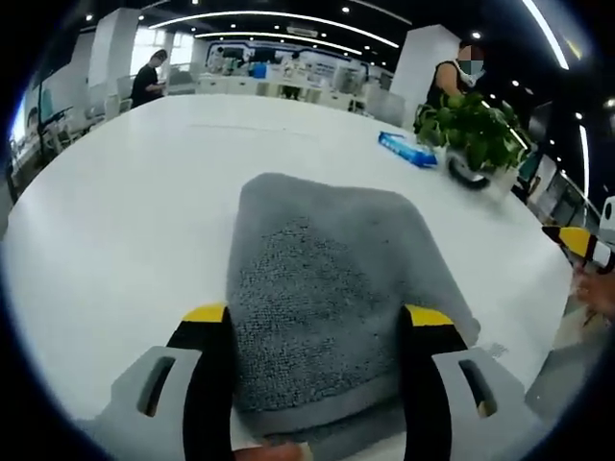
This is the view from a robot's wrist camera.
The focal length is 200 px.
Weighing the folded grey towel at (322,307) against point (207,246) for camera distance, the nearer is the folded grey towel at (322,307).
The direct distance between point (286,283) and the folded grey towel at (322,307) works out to 2.3 cm.
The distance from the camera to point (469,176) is 45.2 cm.
